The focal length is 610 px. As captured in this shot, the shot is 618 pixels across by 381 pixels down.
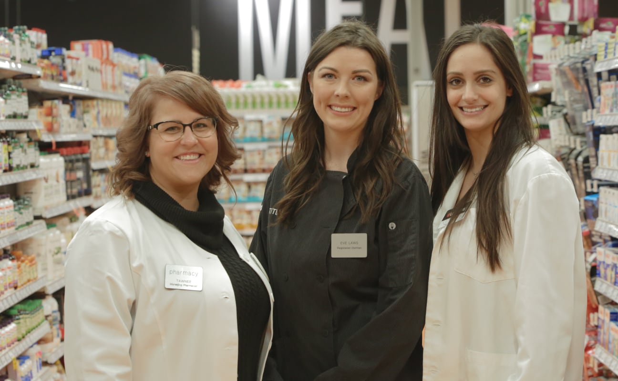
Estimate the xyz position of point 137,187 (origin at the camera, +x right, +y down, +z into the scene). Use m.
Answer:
(-0.55, -0.01, 1.93)

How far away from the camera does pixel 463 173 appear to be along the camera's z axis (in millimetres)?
2291

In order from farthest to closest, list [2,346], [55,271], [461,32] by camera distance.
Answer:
[55,271] > [2,346] > [461,32]

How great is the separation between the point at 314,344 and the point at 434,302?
439 millimetres

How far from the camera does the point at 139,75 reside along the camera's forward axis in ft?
22.6

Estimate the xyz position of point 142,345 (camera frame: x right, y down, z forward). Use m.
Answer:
(-0.49, 0.45, 1.77)

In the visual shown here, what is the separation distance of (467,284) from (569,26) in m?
3.43

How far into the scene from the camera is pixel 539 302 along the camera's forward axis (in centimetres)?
179

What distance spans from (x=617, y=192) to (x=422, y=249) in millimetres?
1853

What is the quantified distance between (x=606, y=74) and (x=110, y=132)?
4.22 meters

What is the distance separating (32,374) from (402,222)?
3006mm

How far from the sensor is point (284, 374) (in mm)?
2213

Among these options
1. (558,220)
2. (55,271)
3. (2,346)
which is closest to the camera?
(558,220)

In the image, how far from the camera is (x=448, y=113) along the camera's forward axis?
7.40 feet

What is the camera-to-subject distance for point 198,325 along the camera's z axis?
71.4 inches

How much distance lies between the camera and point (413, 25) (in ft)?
30.4

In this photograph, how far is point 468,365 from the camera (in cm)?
201

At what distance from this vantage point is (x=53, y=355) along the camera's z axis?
14.1 ft

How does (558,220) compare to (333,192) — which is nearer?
(558,220)

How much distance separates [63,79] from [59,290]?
1.69 meters

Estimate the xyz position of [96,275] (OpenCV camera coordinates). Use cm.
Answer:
(-59, 23, 167)

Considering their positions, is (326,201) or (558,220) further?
(326,201)
